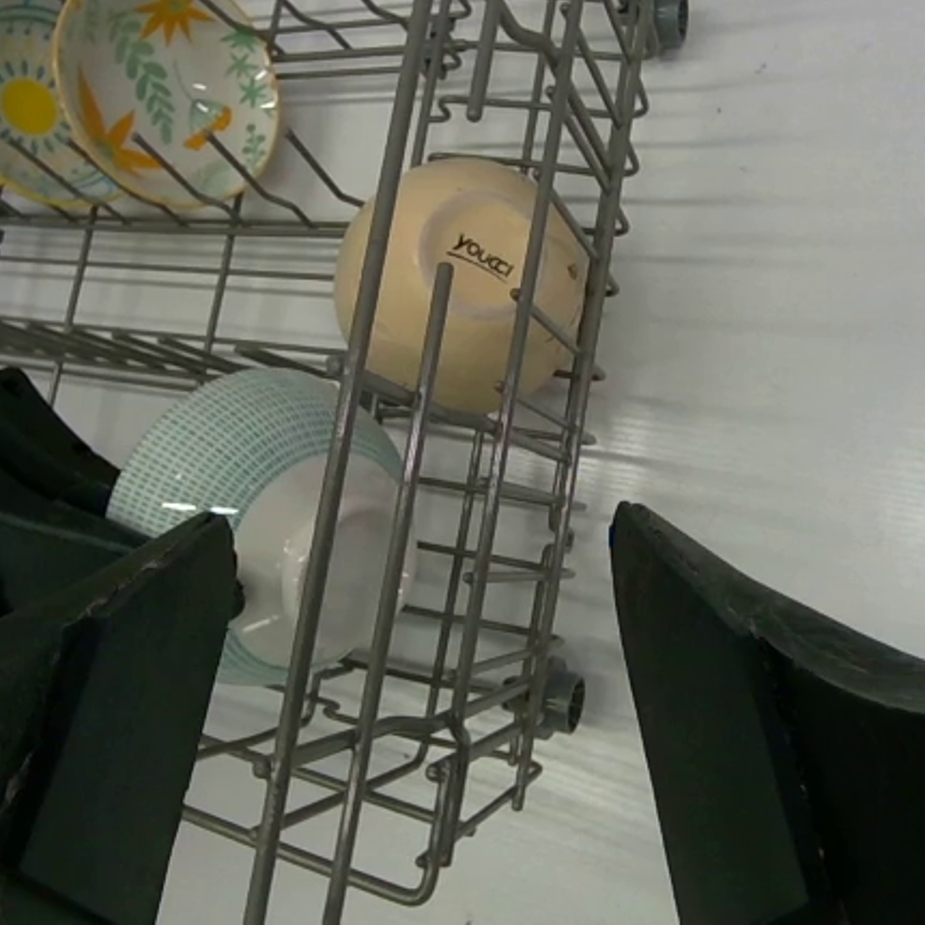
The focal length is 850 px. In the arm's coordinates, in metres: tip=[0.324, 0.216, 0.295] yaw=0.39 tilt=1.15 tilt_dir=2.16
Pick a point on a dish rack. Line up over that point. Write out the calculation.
Dish rack: pixel (450, 719)
Spot straight below the gripper: (672, 578)
Gap right in the image ≈ -0.041 m
Gap up in the image ≈ -0.046 m
Image right, in the arm's axes = (cos(yaw), sin(yaw)) = (cos(0.39), sin(0.39)) = (0.925, 0.380)
Image up, in the arm's axes = (-sin(yaw), cos(yaw)) = (-0.380, 0.925)
Move = gap right × image right + gap up × image up = -0.041 × (0.925, 0.380) + (-0.046) × (-0.380, 0.925) = (-0.020, -0.058) m
New position = tip + move = (0.324, 0.216) + (-0.020, -0.058) = (0.304, 0.158) m
Distance to move = √((-0.020)² + (-0.058)²) = 0.061 m
Lined up to begin with (within 0.02 m)? 0.061 ≥ 0.02, so no
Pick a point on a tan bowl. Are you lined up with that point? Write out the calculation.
Tan bowl: pixel (463, 209)
Spot straight below the gripper: (672, 578)
Gap right in the image ≈ -0.046 m
Gap up in the image ≈ 0.132 m
Image right, in the arm's axes = (cos(yaw), sin(yaw)) = (cos(0.39), sin(0.39)) = (0.925, 0.380)
Image up, in the arm's axes = (-sin(yaw), cos(yaw)) = (-0.380, 0.925)
Move = gap right × image right + gap up × image up = -0.046 × (0.925, 0.380) + 0.132 × (-0.380, 0.925) = (-0.093, 0.105) m
New position = tip + move = (0.324, 0.216) + (-0.093, 0.105) = (0.231, 0.321) m
Distance to move = √((-0.093)² + 0.105²) = 0.140 m
Lined up (within 0.02 m)? 0.140 ≥ 0.02, so no
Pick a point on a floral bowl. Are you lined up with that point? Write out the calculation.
Floral bowl: pixel (162, 65)
Spot straight below the gripper: (672, 578)
Gap right in the image ≈ -0.238 m
Gap up in the image ≈ 0.276 m
Image right, in the arm's axes = (cos(yaw), sin(yaw)) = (cos(0.39), sin(0.39)) = (0.925, 0.380)
Image up, in the arm's axes = (-sin(yaw), cos(yaw)) = (-0.380, 0.925)
Move = gap right × image right + gap up × image up = -0.238 × (0.925, 0.380) + 0.276 × (-0.380, 0.925) = (-0.325, 0.165) m
New position = tip + move = (0.324, 0.216) + (-0.325, 0.165) = (-0.001, 0.381) m
Distance to move = √((-0.325)² + 0.165²) = 0.364 m
Lined up (within 0.02 m)? 0.364 ≥ 0.02, so no
